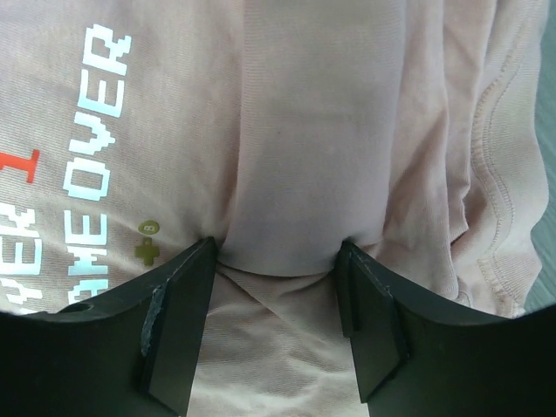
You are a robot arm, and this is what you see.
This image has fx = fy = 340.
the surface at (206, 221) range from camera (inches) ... 6
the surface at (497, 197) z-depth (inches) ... 6
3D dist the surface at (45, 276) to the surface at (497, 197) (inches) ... 8
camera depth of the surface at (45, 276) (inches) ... 5
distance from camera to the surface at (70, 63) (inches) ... 4
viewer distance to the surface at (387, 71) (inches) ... 5
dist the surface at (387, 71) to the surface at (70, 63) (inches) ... 4
